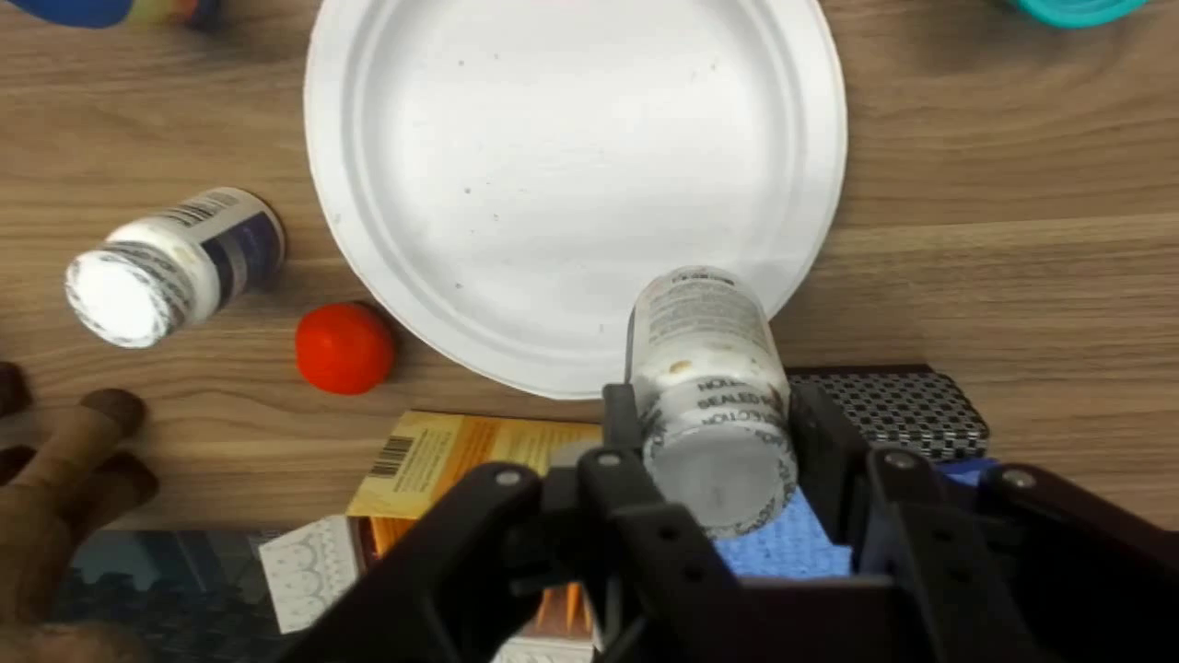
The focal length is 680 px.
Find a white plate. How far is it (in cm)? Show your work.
Position in the image: (553, 157)
Edges: (320, 199), (838, 199)
Apparent size = 838 - 320 = 518 px
Physical size ≈ 21.9 cm
Depth = focal length * physical size / apparent size = 680 * 21.9 / 518 = 28.7 cm
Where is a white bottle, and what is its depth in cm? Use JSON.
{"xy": [708, 368], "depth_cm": 16.6}
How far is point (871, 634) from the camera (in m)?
0.086
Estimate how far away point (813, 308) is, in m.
0.315
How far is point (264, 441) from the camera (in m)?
0.385
